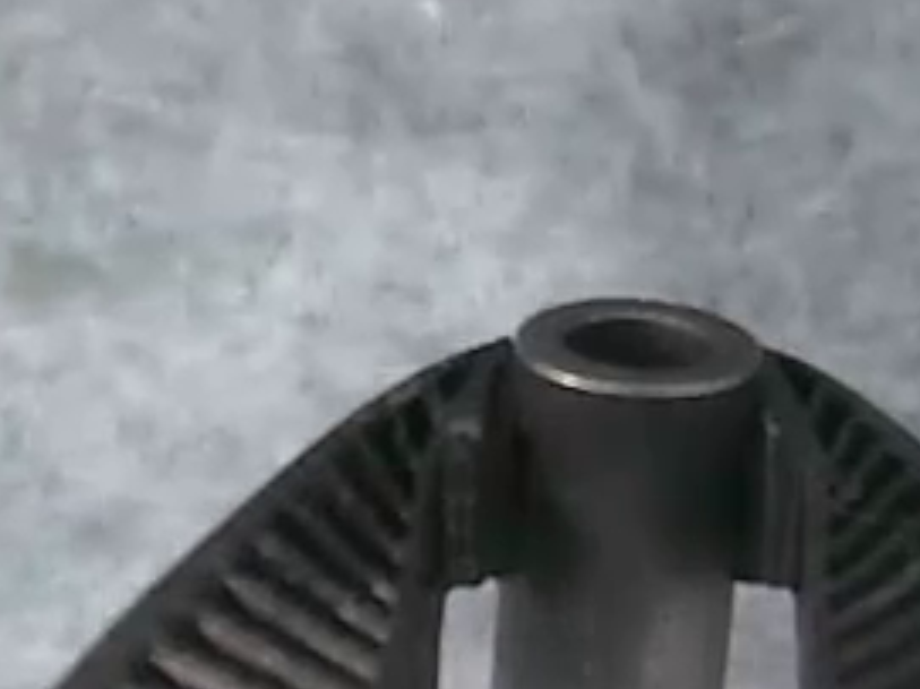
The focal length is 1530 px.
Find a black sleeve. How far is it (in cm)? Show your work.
Pixel: (622, 571)
Opposite edges: (519, 549), (756, 562)
Size in pixels = √((756 − 519)² + (562 − 549)²) = 237 px
Physical size ≈ 1.9 cm
Depth = focal length × physical size ÷ size in pixels = 1530 × 1.9 ÷ 237 = 12.3 cm
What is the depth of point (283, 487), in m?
0.108
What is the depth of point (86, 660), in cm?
9.0
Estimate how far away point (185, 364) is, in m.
0.148
